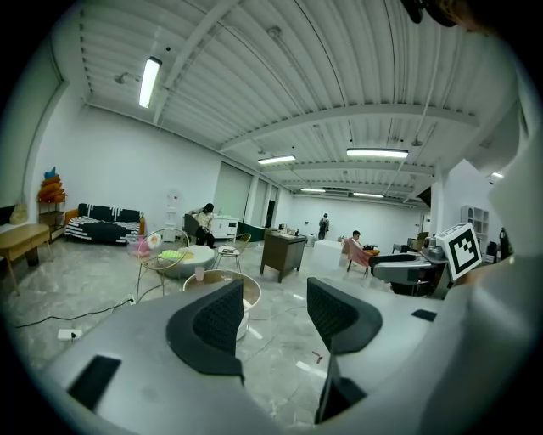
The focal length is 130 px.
Prompt: camera to the round table at [249, 289] distance pls
Use m.
Response: 1.03 m

Prompt: Could you estimate how far the dark desk at [282, 252] is from the camera (m)?
Response: 1.94 m

Prompt: Give me the depth of the spot at [201, 155]. Use m.
Response: 3.09 m

Prompt: Locate a person and estimate the distance from the camera (m).
Response: [205, 220], 2.47 m

